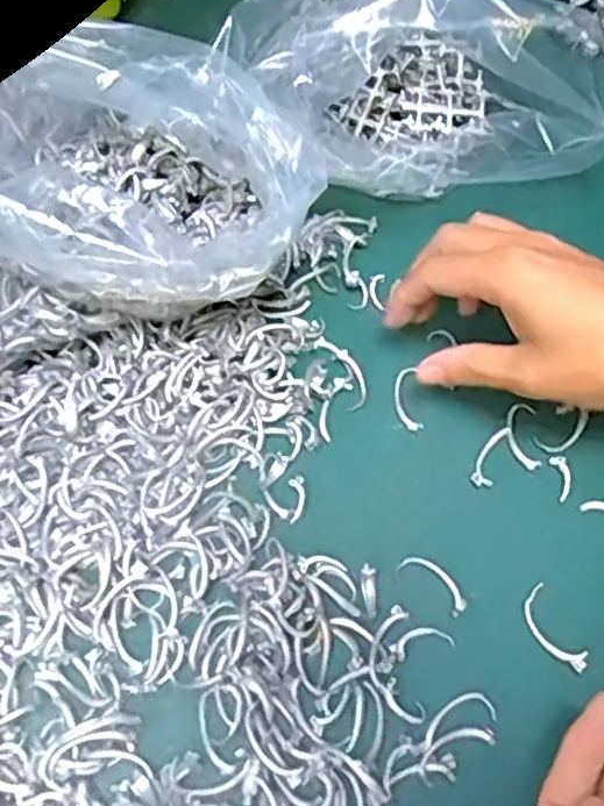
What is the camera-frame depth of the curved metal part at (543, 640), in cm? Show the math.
Opposite edges: (527, 595), (580, 675)
Physical span across the line of sight ≈ 3.7 cm
Span in the image = √((580 − 527)² + (675 − 595)²) = 96 px
Focal length ≈ 780 px
Distance from the camera = focal length × physical span / span in the image = 780 × 3.7 / 96 = 30.1 cm
